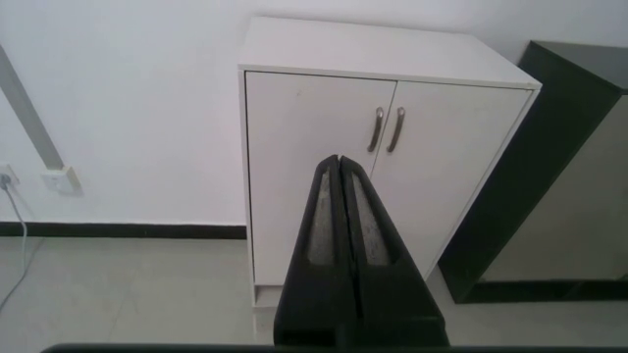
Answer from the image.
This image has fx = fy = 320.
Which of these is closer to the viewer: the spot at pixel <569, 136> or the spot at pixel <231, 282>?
The spot at pixel <569, 136>.
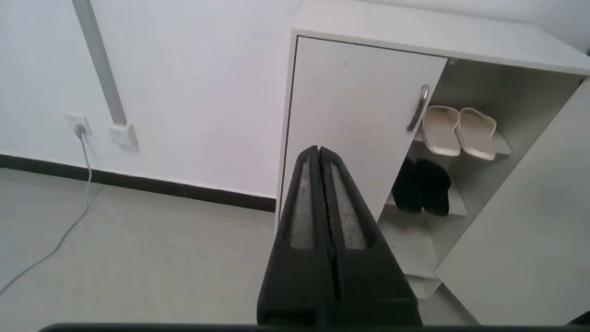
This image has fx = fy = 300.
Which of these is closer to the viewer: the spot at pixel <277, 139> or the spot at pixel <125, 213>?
The spot at pixel <277, 139>.
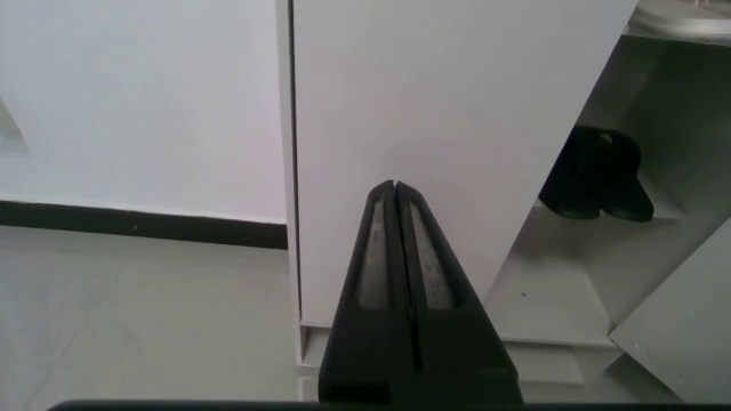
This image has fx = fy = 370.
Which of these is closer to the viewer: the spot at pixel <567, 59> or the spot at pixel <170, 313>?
The spot at pixel <567, 59>.
